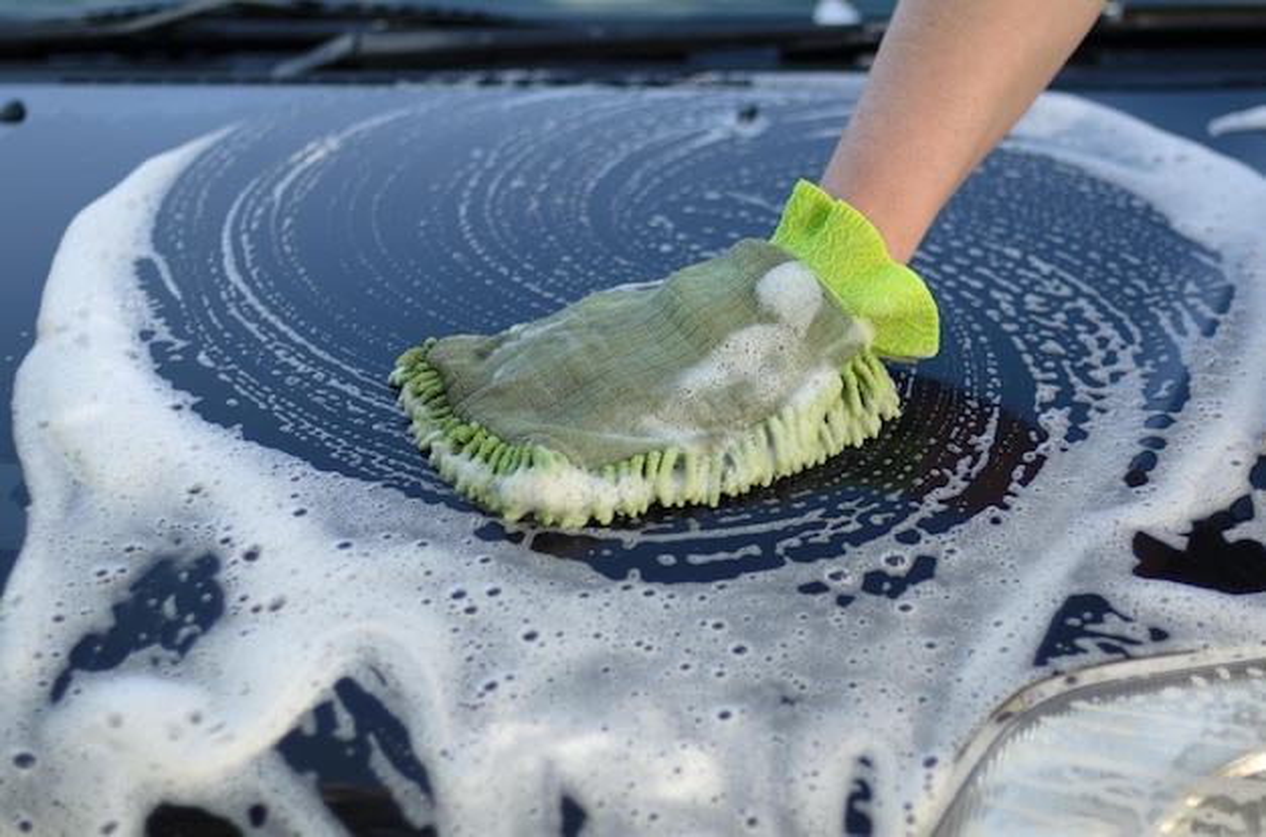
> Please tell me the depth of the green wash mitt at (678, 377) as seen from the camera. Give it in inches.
Approx. 33.6 in
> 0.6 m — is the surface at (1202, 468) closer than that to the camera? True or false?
False
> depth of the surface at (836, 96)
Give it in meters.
Approx. 1.188 m
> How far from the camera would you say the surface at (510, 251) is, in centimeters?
Approx. 102.1 cm
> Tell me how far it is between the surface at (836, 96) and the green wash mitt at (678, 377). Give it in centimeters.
Approx. 39.2 cm
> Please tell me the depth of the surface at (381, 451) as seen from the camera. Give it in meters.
Approx. 0.864 m
